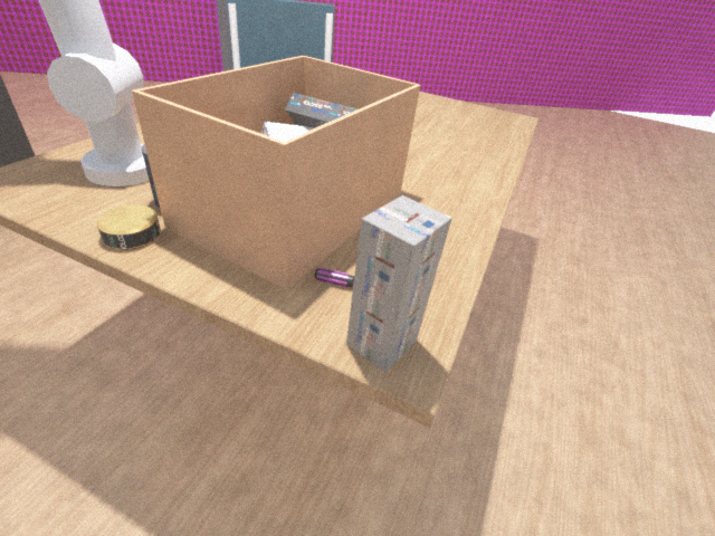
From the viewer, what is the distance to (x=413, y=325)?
1.601 ft

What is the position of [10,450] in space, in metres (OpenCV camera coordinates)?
(-0.847, 0.446, 0.971)

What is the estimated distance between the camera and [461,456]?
107.3cm

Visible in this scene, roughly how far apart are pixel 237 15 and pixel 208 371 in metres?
1.358

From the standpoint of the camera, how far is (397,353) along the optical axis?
0.487 metres

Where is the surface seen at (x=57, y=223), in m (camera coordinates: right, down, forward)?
(-0.491, -0.072, 0.651)

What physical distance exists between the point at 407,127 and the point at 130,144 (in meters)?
0.522

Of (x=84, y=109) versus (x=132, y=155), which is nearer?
(x=84, y=109)

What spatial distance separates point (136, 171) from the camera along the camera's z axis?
754mm

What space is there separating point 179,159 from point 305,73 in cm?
38.2

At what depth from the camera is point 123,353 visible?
1220 mm

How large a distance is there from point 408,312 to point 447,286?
0.200 metres

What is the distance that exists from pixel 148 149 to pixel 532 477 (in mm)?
1153

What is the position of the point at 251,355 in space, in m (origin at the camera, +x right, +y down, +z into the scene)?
(-0.335, 0.278, 1.261)

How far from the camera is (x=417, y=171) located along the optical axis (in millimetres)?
947

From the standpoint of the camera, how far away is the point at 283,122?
818mm

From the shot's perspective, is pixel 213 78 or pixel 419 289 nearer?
pixel 419 289

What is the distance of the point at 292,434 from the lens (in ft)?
3.517

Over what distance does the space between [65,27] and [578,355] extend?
5.272 feet

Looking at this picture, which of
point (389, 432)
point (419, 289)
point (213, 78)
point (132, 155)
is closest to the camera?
point (419, 289)

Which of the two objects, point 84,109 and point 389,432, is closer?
point 84,109

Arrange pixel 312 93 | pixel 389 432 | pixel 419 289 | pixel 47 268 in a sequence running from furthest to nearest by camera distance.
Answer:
pixel 47 268 > pixel 389 432 > pixel 312 93 > pixel 419 289

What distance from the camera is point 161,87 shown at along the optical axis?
22.15 inches
